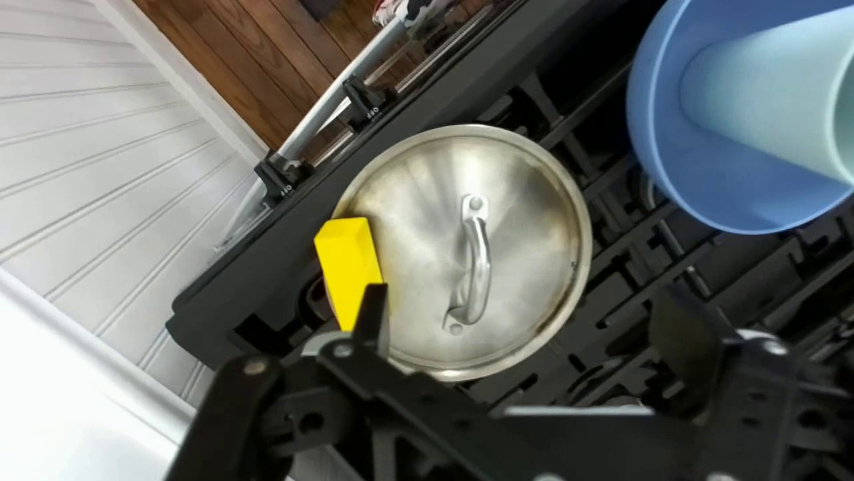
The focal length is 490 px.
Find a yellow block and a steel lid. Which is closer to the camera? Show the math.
Yellow block: at (342, 239), depth: about 29.0 cm
Steel lid: at (461, 168), depth: about 32.1 cm
Compare the depths: 29.0 < 32.1
Closer: yellow block
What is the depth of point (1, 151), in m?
0.45
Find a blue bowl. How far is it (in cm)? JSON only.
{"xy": [751, 194], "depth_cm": 32.1}
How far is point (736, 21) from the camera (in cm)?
31.3
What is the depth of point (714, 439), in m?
0.08
